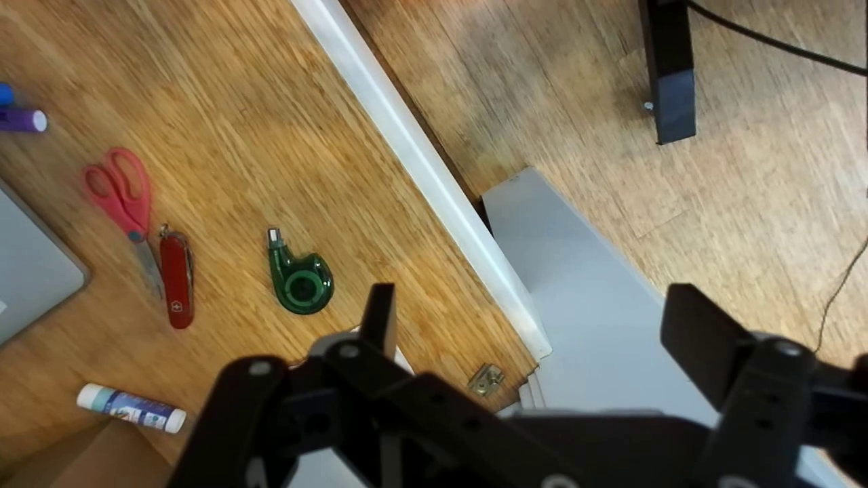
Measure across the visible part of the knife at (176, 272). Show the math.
Real span ~ 9.0 cm
Endpoints: (174, 231), (180, 329)
Span in pixels = sqrt((180 - 174)**2 + (329 - 231)**2) = 98 px
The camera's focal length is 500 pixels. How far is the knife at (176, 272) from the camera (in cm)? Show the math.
Distance from the camera = focal length * real span / span in pixels = 500 * 9.0 / 98 = 45.9 cm
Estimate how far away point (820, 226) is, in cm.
119.0
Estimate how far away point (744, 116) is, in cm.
110.4
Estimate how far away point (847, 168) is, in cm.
114.5
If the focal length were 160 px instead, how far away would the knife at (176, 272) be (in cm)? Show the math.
Distance from the camera = focal length * real span / span in pixels = 160 * 9.0 / 98 = 14.7 cm
